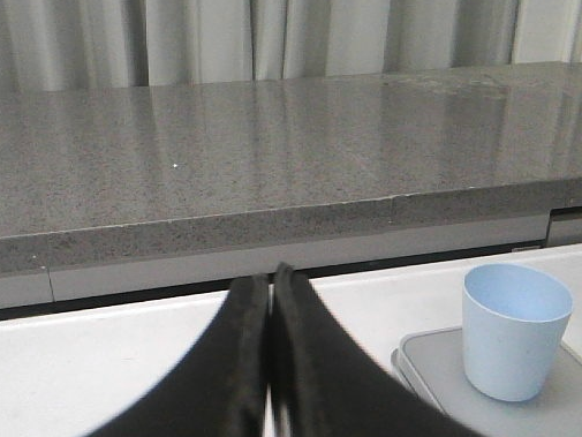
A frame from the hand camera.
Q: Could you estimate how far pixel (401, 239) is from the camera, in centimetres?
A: Approximately 67.7 centimetres
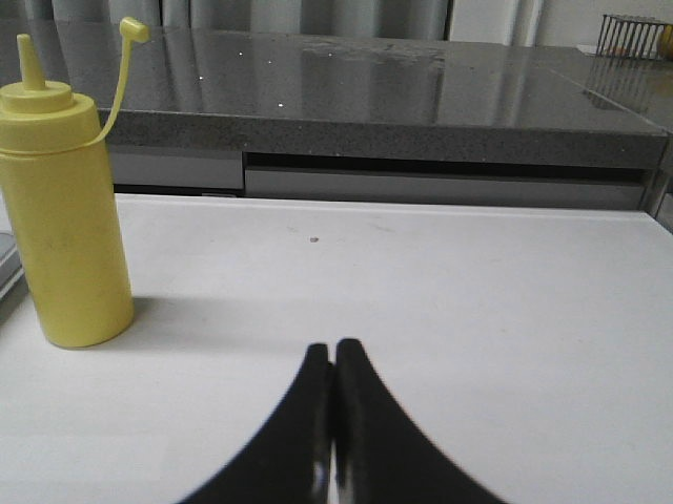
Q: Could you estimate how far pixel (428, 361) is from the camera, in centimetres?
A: Approximately 36.5 centimetres
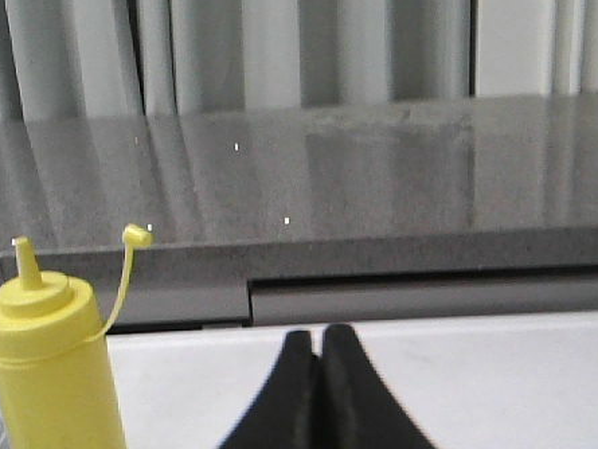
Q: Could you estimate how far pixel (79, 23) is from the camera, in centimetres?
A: Approximately 114.9 centimetres
